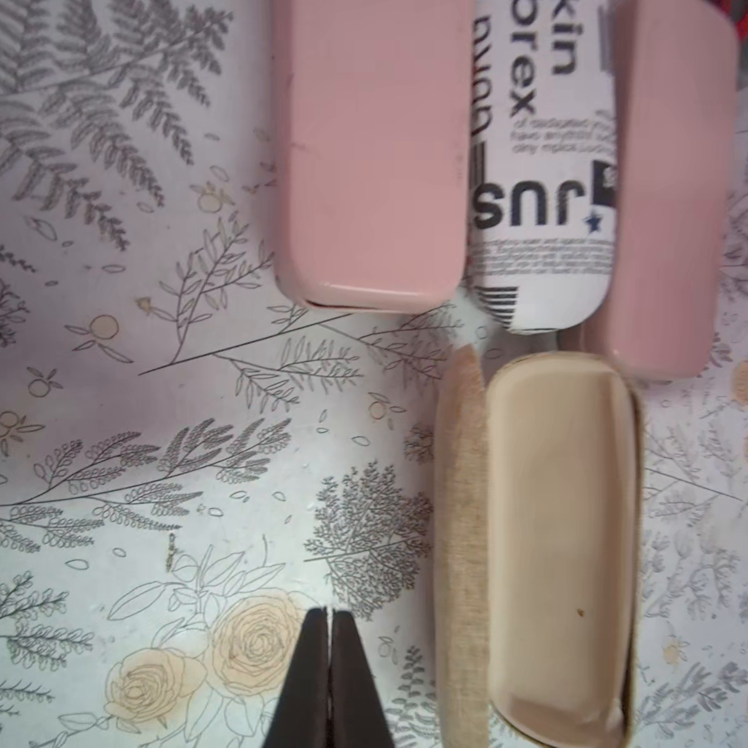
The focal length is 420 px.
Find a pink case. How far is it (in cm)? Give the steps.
Position in the image: (374, 60)
Endpoints: (278, 156), (467, 156)
Size in pixels = 467 − 278 = 189 px
Real size ≈ 6.9 cm
Distance = focal length × real size ÷ size in pixels = 420 × 6.9 ÷ 189 = 15.3 cm
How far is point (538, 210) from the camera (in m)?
0.163
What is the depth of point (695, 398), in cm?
24.7
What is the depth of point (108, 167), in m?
0.143
